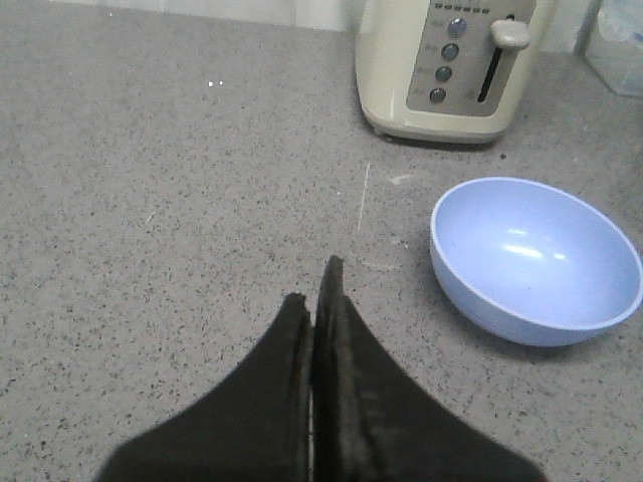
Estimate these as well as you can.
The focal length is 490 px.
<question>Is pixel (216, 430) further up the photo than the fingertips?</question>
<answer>no</answer>
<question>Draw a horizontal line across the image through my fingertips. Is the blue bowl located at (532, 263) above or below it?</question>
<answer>above</answer>
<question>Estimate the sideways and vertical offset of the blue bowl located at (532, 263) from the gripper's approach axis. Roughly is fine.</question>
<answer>right by 16 cm, then down by 9 cm</answer>
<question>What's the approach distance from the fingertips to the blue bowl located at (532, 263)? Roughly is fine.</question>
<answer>23 cm</answer>
